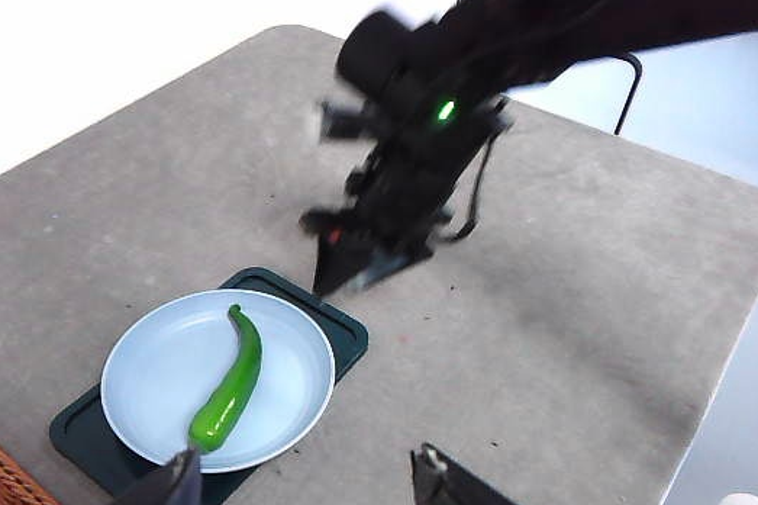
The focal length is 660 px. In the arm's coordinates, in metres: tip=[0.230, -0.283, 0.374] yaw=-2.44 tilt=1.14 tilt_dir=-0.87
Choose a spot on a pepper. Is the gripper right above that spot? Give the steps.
Pepper: at (229, 386)
Going straight down, the gripper lands: below the image
Offset right in the image ≈ -0.073 m
Offset up in the image ≈ 0.292 m
Image right, in the arm's axes = (cos(yaw), sin(yaw)) = (cos(-2.44), sin(-2.44)) = (-0.764, -0.645)
Image up, in the arm's axes = (-sin(yaw), cos(yaw)) = (0.645, -0.764)
Move = offset right × image right + offset up × image up = -0.073 × (-0.764, -0.645) + 0.292 × (0.645, -0.764) = (0.244, -0.176) m
Goal = tip + move = (0.230, -0.283) + (0.244, -0.176) = (0.474, -0.459) m
Distance to move = √(0.244² + (-0.176)²) = 0.301 m
Lined up (within 0.02 m)? 0.301 ≥ 0.02, so no
